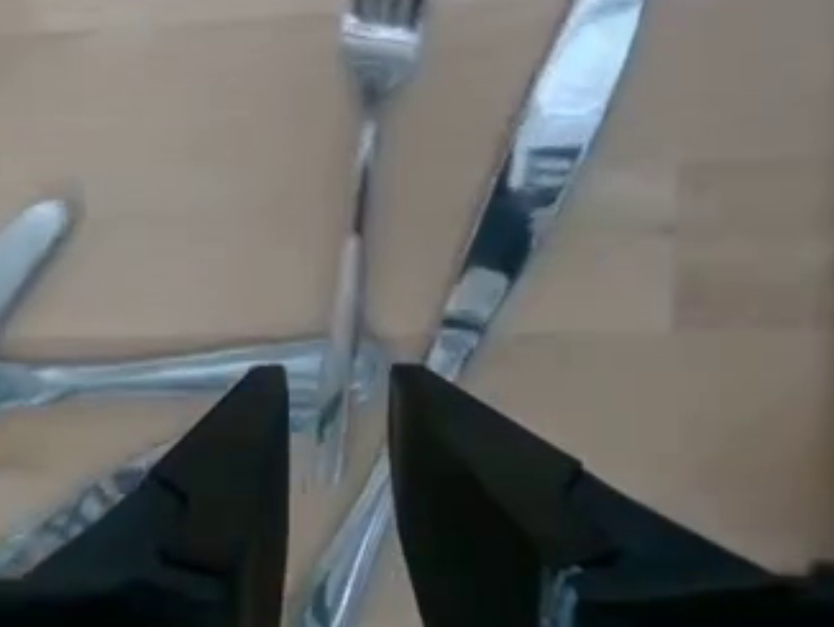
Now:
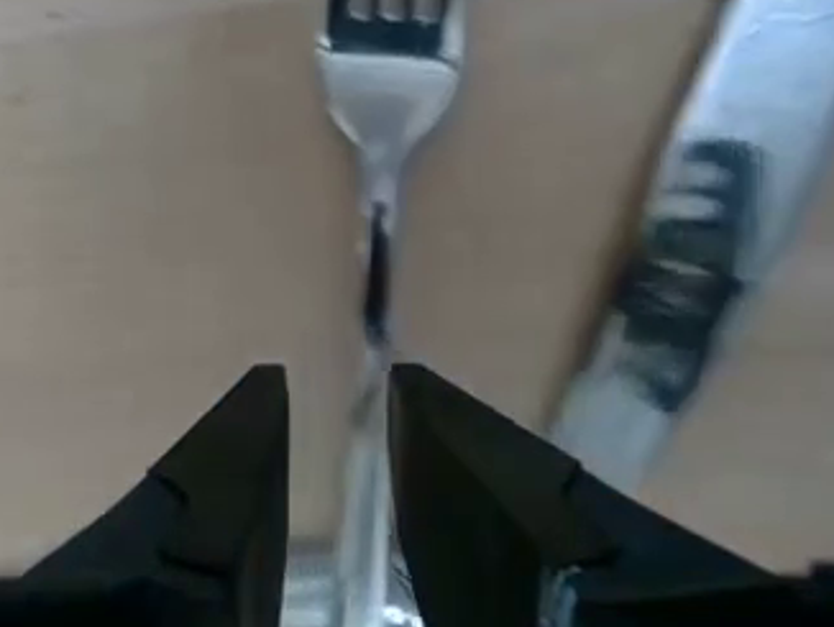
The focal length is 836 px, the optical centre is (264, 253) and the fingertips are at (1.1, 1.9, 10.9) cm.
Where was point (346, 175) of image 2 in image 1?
[351, 109]
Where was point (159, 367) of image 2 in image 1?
[236, 217]
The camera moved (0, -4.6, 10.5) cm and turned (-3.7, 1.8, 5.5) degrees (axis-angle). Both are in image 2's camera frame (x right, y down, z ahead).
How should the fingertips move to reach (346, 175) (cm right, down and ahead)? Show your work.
Same point in image 1: (351, 109)
Lens distortion: small
Without the rotation = (351, 109) rotated by (3.7, -1.8, -5.5) degrees = (309, 47)
Parallax in y = 47 - 175 = -128 px
Pixels from centre = 47 - 253 = -206 px
Depth = (focal length * move down - pixels from centre * move ahead) / parallax = (836 * (-4.6) - (-206) * 10.5) / (-128) = (-3845.6 - (-2163)) / (-128) = -1682.6 / (-128) = 13.1 cm
Right of the camera = (x - centre x) * depth / focal length = (346 - 264) * 13.1 / 836 = 1.3 cm
Down from the camera = (y - centre y) * depth / focal length = (175 - 253) * 13.1 / 836 = -1.2 cm
Offset = (right, down, depth) - fingertips = (1.3, -1.2, 13.1) - (1.1, 1.9, 10.9) = (0.2, -3.1, 2.2) cm
Between the fingers? no
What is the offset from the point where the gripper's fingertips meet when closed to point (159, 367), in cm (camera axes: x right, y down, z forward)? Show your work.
Same point in image 1: (236, 217)
Lens distortion: small
Without the rotation = (236, 217) rotated by (3.7, -1.8, -5.5) degrees = (204, 167)
Parallax in y = 167 - 367 = -200 px
Pixels from centre = 167 - 253 = -86 px
Depth = (focal length * move down - pixels from centre * move ahead) / parallax = (836 * (-4.6) - (-86) * 10.5) / (-200) = (-3845.6 - (-903)) / (-200) = -2942.6 / (-200) = 14.7 cm
Right of the camera = (x - centre x) * depth / focal length = (159 - 264) * 14.7 / 836 = -1.8 cm
Down from the camera = (y - centre y) * depth / focal length = (367 - 253) * 14.7 / 836 = 2.0 cm
Offset = (right, down, depth) - fingertips = (-1.8, 2.0, 14.7) - (1.1, 1.9, 10.9) = (-2.9, 0.1, 3.8) cm
Between the fingers? no
